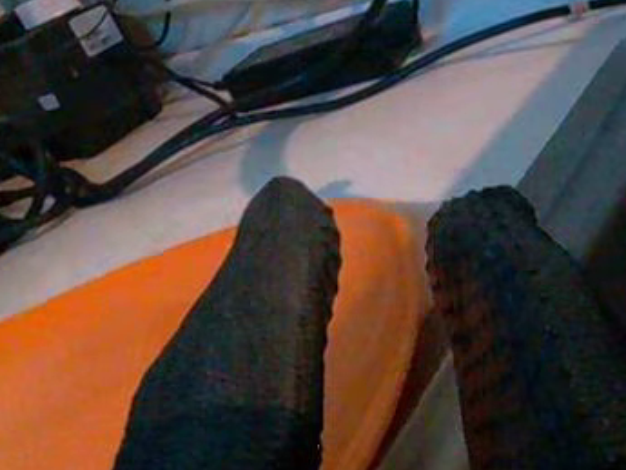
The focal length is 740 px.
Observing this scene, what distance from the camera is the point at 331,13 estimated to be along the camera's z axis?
50.5 cm

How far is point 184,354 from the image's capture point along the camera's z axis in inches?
2.75

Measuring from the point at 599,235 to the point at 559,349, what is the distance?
0.17 meters

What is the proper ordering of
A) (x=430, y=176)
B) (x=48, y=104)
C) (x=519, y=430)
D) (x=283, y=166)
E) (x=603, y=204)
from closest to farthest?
1. (x=519, y=430)
2. (x=603, y=204)
3. (x=430, y=176)
4. (x=283, y=166)
5. (x=48, y=104)

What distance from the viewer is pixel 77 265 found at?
400mm

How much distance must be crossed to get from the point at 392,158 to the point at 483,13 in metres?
0.14

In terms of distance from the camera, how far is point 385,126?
37.6 cm

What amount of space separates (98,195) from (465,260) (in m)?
0.41

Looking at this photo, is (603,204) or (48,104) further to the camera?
(48,104)

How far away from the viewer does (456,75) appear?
0.39m

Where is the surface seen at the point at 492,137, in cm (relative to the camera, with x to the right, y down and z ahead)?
(7.8, -4.3, 31.1)

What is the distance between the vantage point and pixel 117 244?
15.85 inches

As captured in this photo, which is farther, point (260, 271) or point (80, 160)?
point (80, 160)

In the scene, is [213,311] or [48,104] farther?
[48,104]

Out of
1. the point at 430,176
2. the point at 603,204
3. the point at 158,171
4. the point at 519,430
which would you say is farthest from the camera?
the point at 158,171

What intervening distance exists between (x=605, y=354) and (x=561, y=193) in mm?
191

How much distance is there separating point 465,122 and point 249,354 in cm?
28.6

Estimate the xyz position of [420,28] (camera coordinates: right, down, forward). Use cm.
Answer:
(6.8, -13.1, 44.5)

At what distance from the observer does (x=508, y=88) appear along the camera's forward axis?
34.5 cm

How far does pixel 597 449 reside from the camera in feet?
0.20

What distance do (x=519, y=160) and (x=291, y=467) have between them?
241mm

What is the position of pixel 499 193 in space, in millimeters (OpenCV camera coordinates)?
(26, -6, 101)

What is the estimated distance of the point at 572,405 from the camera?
0.211 ft
